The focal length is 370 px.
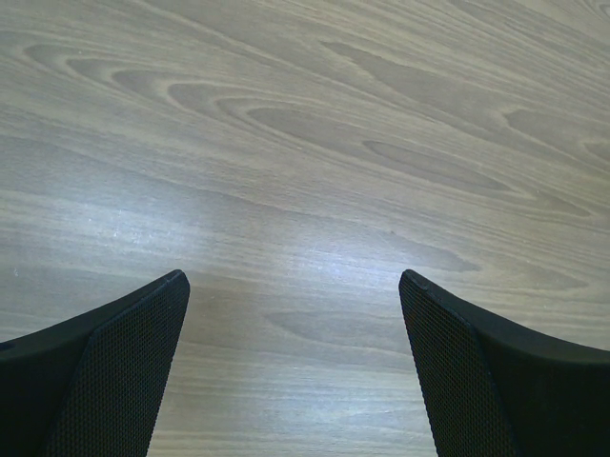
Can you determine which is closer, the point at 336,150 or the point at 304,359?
the point at 304,359

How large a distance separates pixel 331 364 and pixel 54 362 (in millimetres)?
226

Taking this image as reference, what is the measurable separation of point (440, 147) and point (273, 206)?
162 millimetres

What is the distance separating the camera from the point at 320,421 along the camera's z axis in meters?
0.270

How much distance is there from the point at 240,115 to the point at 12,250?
0.552 feet

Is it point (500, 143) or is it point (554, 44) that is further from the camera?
point (554, 44)

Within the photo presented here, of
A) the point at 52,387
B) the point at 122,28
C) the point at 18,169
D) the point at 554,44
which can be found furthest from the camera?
the point at 554,44

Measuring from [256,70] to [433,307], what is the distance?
235 millimetres

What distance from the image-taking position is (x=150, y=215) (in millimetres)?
247

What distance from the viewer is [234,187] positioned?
26.7 centimetres

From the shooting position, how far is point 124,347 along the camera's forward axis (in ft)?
0.326

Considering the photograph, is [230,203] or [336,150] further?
[336,150]

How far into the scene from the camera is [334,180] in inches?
11.46

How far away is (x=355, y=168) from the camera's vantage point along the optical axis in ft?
0.978

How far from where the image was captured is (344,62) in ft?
0.999

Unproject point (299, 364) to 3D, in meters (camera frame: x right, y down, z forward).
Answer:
(-0.006, 0.095, 0.269)

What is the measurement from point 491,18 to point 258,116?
0.263 meters

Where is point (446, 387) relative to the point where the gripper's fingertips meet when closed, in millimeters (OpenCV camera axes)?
(44, 24, -48)

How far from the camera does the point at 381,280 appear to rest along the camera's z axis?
0.296 meters

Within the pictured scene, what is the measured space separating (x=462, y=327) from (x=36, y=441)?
93 millimetres

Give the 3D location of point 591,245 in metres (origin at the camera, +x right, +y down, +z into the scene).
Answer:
(0.288, 0.012, 0.374)

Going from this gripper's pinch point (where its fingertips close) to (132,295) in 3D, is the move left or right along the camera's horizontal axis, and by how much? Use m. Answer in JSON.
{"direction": "left", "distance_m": 0.049}

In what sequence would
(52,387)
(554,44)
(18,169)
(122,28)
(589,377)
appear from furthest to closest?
(554,44) > (122,28) > (18,169) > (52,387) > (589,377)

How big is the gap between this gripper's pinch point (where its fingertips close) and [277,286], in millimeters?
123

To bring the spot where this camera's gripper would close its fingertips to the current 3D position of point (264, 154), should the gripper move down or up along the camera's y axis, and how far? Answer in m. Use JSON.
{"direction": "up", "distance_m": 0.077}

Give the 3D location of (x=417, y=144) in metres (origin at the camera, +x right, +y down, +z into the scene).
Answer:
(0.095, -0.076, 0.319)

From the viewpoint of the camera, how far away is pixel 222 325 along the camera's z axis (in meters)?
0.255
